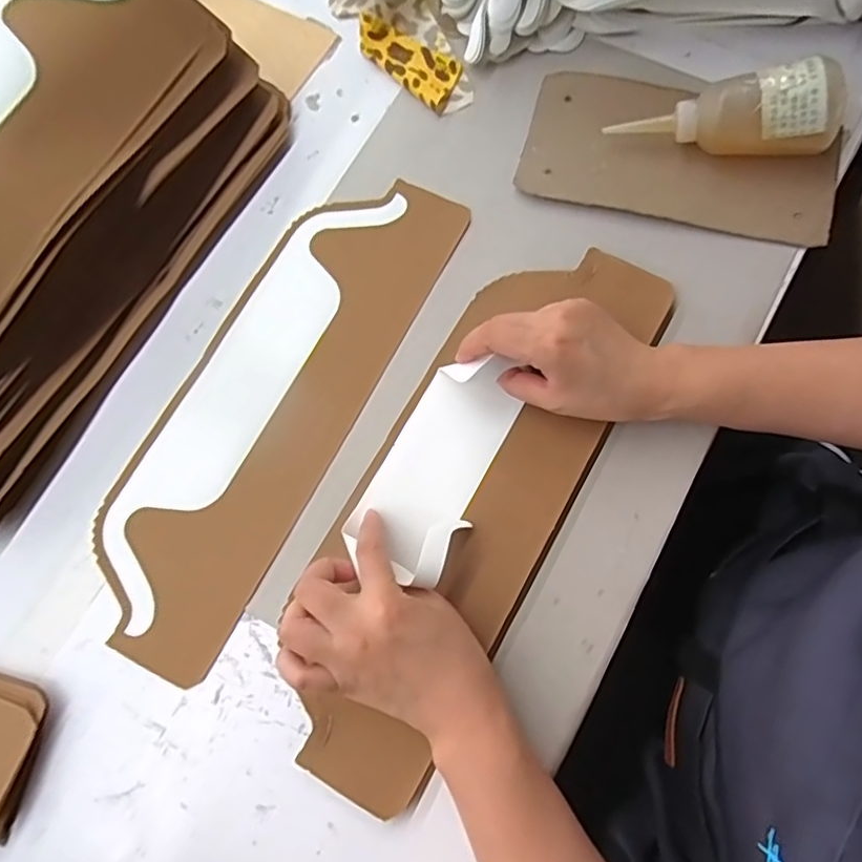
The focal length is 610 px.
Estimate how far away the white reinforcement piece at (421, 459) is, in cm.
42.7
